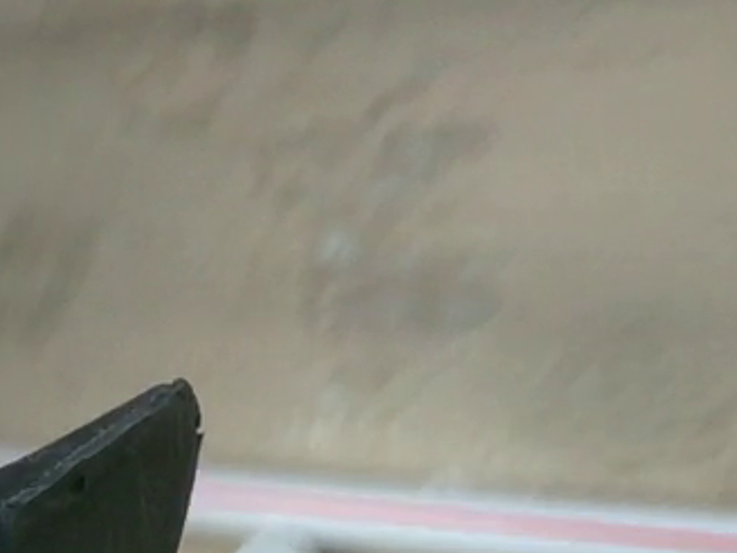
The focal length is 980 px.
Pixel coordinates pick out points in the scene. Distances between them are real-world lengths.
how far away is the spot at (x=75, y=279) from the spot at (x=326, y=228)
14 cm.
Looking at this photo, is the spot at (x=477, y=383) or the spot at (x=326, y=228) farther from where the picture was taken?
The spot at (x=326, y=228).
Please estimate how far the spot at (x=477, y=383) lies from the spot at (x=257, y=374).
10 cm.
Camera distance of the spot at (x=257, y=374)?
43 cm.
